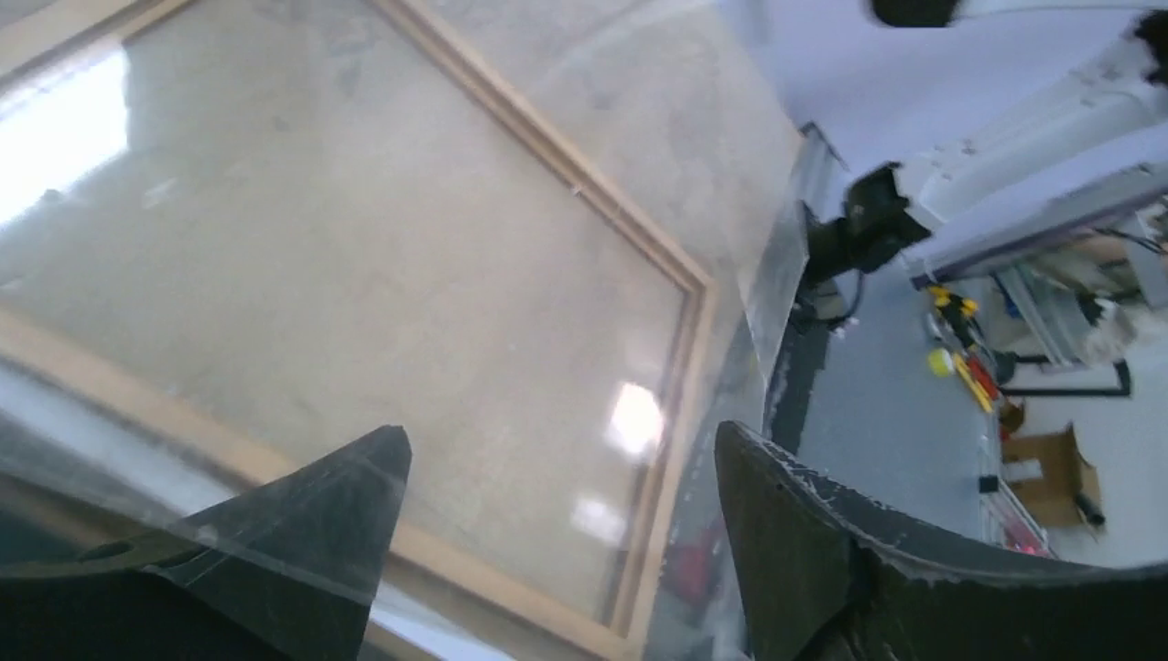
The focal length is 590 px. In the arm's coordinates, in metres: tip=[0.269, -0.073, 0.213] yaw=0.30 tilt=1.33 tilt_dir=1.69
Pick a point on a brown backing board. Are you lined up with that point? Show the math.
Brown backing board: at (54, 44)
Going straight down, the gripper lands at: (327, 523)
Offset right in the picture ≈ -0.167 m
Offset up in the picture ≈ 0.205 m
Picture right, in the arm's axes = (cos(yaw), sin(yaw)) = (cos(0.30), sin(0.30)) = (0.955, 0.296)
Picture up, in the arm's axes = (-sin(yaw), cos(yaw)) = (-0.296, 0.955)
Move = offset right × picture right + offset up × picture up = -0.167 × (0.955, 0.296) + 0.205 × (-0.296, 0.955) = (-0.220, 0.146) m
Target = tip + move = (0.269, -0.073) + (-0.220, 0.146) = (0.049, 0.073) m
Distance to move = √((-0.220)² + 0.146²) = 0.264 m
Lined up (within 0.02 m)? 0.264 ≥ 0.02, so no
